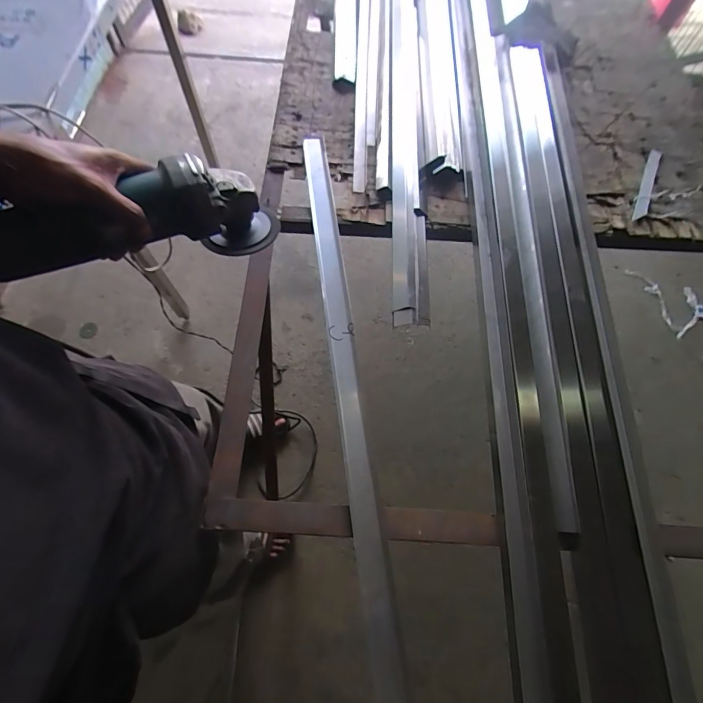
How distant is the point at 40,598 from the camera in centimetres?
24.6

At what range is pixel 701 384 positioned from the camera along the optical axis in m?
1.387

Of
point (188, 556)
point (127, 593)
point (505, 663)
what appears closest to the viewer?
point (127, 593)

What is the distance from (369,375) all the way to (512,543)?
2.932ft

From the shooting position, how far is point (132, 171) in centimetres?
37.4

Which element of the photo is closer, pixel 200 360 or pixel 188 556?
pixel 188 556

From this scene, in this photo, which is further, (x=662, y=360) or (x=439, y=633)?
(x=662, y=360)

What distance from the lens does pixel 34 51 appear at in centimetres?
79.7

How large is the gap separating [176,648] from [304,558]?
42.3 cm

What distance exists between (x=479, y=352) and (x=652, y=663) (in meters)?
0.989

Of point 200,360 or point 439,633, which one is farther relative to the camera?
point 200,360

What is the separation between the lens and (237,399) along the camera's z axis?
0.553 metres

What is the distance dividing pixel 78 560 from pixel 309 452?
100.0 cm

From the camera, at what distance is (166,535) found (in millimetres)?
420

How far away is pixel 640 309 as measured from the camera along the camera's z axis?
5.025 ft

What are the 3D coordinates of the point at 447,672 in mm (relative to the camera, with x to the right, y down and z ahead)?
(267, 894, 1067)

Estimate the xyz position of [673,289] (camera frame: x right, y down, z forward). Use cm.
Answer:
(130.8, -25.2, 155.4)

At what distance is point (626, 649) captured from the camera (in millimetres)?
518

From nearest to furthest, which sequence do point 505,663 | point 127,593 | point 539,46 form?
point 127,593
point 539,46
point 505,663

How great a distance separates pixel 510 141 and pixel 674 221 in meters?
0.328

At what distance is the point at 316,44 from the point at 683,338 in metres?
1.622

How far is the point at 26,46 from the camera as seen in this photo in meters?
0.799

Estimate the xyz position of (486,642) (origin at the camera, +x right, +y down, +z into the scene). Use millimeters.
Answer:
(370, 800, 1051)
